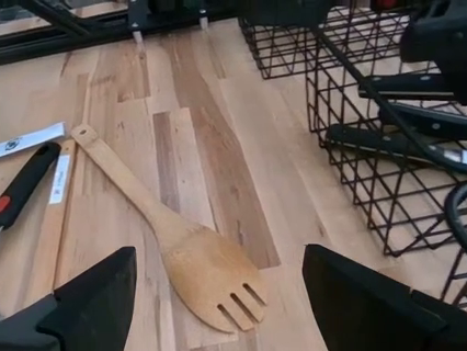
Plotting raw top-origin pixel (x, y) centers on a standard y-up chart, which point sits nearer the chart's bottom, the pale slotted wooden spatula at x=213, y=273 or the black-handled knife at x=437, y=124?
The black-handled knife.
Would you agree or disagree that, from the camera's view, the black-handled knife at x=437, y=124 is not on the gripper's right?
Disagree.
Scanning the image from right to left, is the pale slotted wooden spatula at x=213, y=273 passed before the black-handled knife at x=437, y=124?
No.
